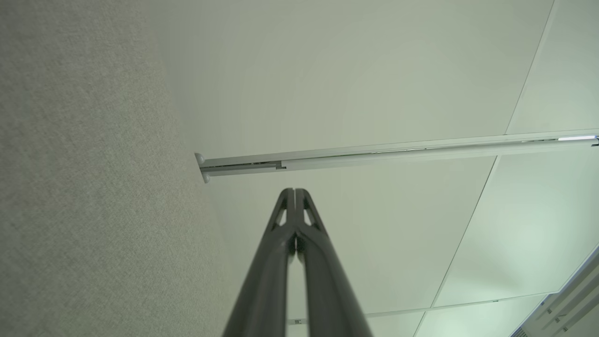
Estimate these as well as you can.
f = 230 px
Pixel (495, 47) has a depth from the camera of 54 cm.
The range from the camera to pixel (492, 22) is 51 cm.
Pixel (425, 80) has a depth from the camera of 59 cm.
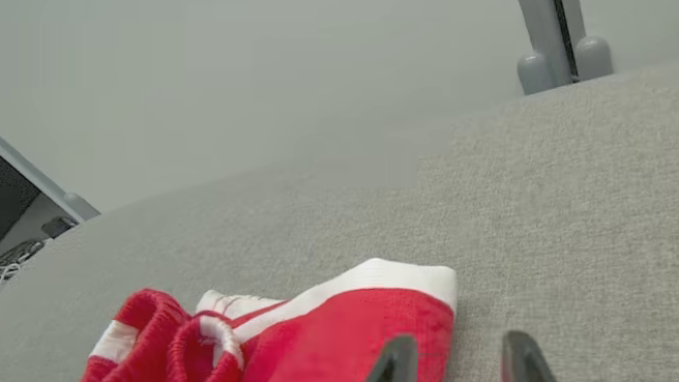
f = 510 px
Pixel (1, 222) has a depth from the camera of 161 cm.
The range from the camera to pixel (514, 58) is 62 cm.
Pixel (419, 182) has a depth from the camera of 31 cm.
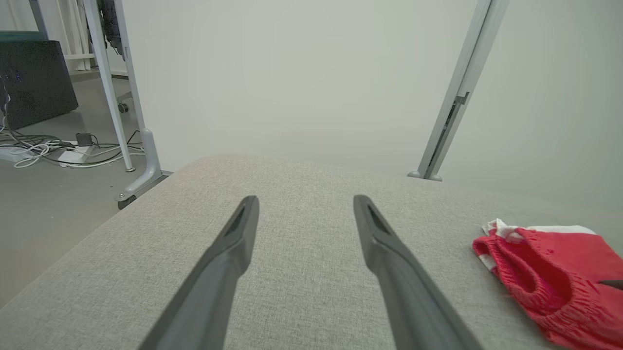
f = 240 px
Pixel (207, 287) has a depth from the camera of 6 cm.
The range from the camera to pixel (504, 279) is 21 cm.
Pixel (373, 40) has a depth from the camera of 61 cm.
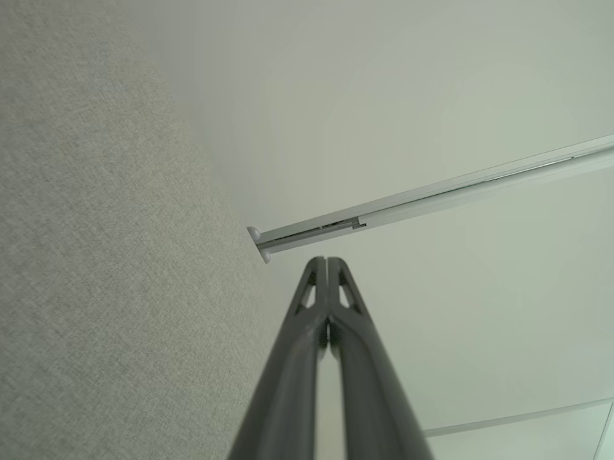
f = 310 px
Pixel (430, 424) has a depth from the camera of 113 cm.
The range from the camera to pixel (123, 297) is 19 cm.
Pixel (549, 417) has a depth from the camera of 101 cm.
